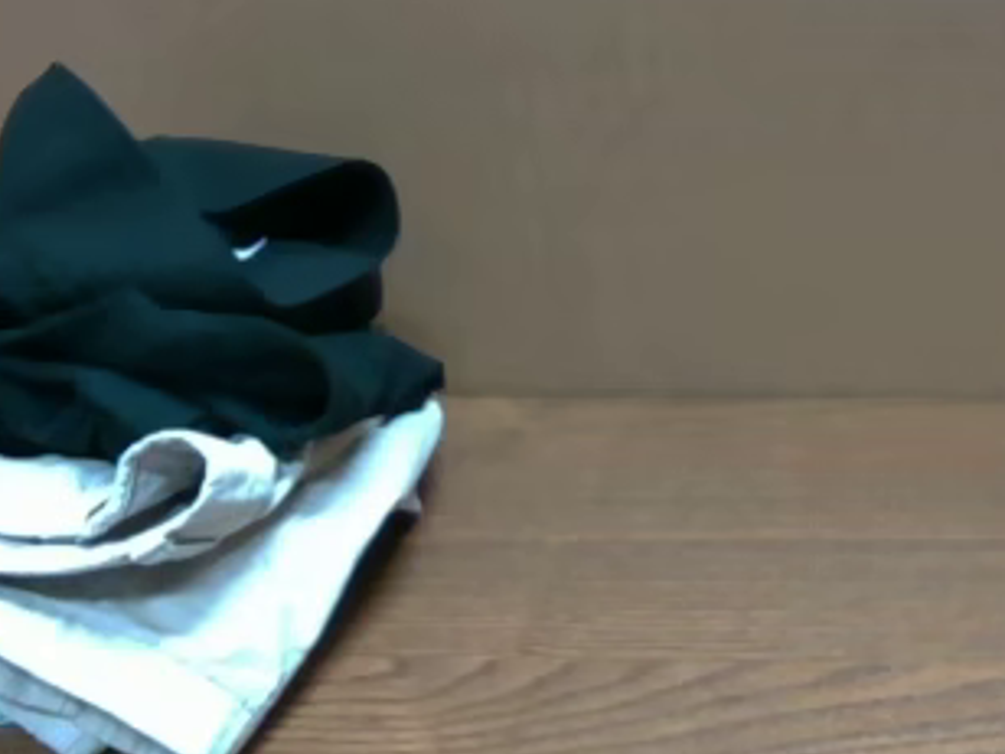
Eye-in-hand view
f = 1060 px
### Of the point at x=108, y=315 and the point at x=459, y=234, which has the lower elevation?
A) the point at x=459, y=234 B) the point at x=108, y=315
A

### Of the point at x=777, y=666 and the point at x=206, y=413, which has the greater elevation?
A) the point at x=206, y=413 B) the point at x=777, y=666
A

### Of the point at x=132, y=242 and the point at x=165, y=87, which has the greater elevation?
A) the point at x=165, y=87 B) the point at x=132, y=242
A

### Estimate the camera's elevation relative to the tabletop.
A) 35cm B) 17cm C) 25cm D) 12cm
C

